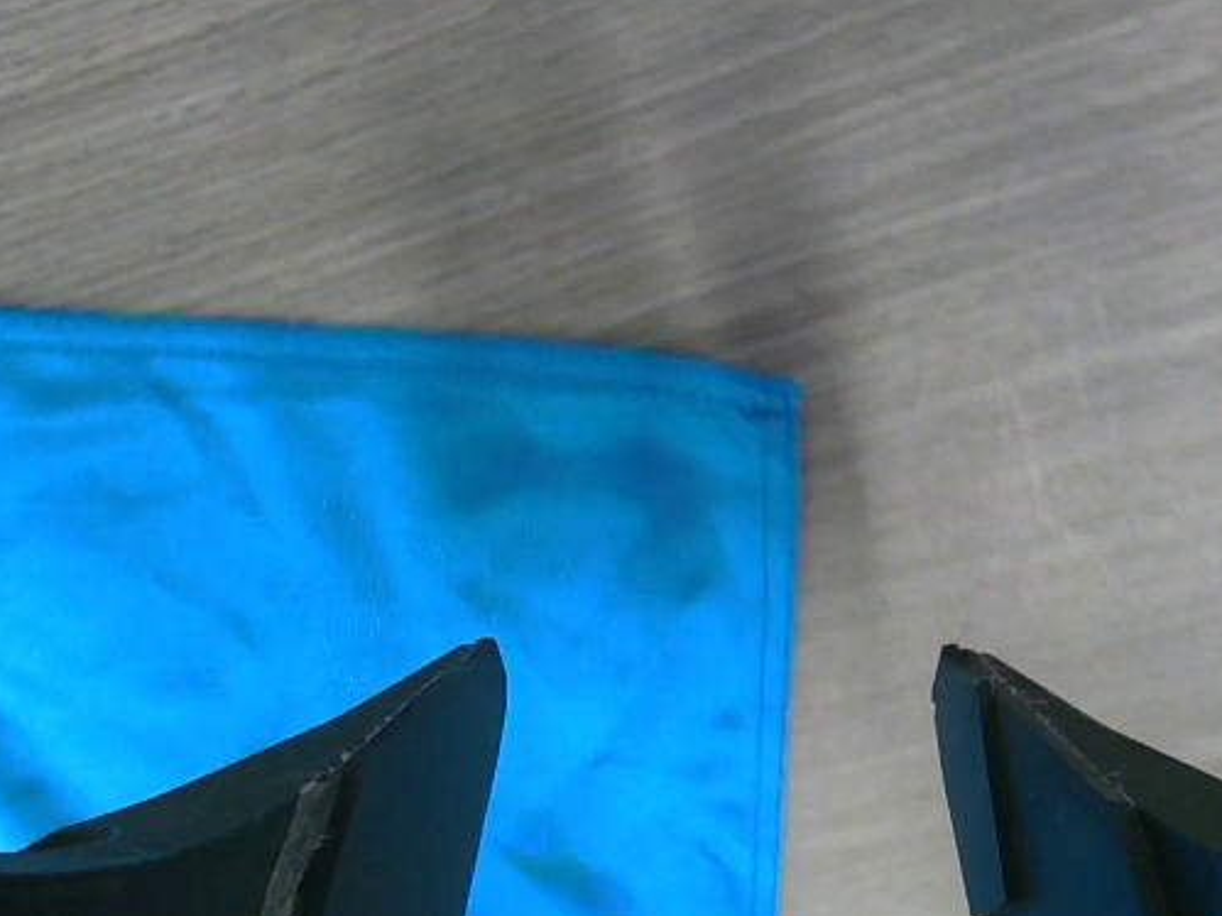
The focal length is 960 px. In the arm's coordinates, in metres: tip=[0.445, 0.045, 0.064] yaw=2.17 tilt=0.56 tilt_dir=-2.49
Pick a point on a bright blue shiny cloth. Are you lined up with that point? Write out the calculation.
Bright blue shiny cloth: at (226, 527)
Spot straight below the gripper: (731, 583)
Gap right in the image ≈ -0.100 m
Gap up in the image ≈ 0.010 m
Image right, in the arm's axes = (cos(yaw), sin(yaw)) = (cos(2.17), sin(2.17)) = (-0.564, 0.826)
Image up, in the arm's axes = (-sin(yaw), cos(yaw)) = (-0.826, -0.564)
Move = gap right · image right + gap up · image up = -0.100 · (-0.564, 0.826) + 0.010 · (-0.826, -0.564) = (0.048, -0.088) m
New position = tip + move = (0.445, 0.045) + (0.048, -0.088) = (0.493, -0.043) m
Distance to move = √(0.048² + (-0.088)²) = 0.100 m
Lined up (within 0.02 m)? 0.100 ≥ 0.02, so no
